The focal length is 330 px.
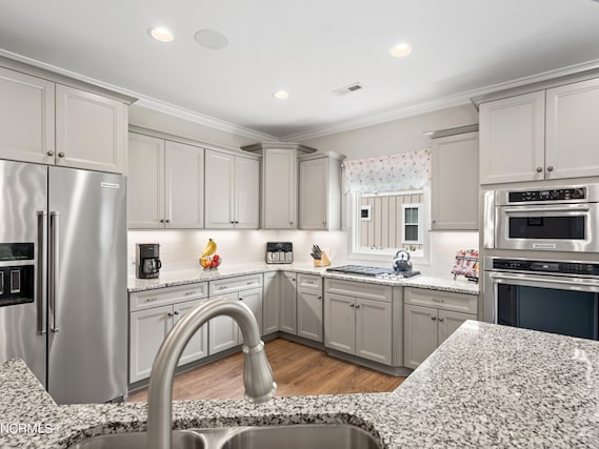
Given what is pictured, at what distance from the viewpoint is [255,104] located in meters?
3.51

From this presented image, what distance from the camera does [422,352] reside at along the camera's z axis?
296cm

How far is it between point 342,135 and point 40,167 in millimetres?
3163

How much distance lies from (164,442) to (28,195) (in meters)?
2.24

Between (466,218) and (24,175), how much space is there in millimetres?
3375

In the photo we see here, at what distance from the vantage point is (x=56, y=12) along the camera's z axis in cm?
197

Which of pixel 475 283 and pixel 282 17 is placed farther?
pixel 475 283

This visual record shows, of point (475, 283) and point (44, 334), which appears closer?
point (44, 334)

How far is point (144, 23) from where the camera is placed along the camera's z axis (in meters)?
2.09

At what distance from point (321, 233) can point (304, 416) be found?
11.9 feet

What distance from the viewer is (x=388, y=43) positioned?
7.69 feet

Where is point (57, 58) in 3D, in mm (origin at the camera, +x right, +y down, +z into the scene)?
(-1860, -1276, 2522)

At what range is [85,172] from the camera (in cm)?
235

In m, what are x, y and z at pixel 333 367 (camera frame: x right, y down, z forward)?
(0.33, 1.41, 3.28)

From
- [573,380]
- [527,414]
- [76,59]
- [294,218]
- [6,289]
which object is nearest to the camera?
[527,414]

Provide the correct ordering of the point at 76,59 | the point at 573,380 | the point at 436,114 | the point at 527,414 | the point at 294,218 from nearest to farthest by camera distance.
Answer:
the point at 527,414 → the point at 573,380 → the point at 76,59 → the point at 436,114 → the point at 294,218

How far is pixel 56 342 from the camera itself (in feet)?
7.22

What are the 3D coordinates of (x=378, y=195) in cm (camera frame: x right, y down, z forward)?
(94, -35, 399)

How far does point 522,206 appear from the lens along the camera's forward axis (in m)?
2.46

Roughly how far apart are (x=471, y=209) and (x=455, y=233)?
1.45 feet

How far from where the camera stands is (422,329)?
297cm

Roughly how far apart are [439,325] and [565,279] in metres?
0.98
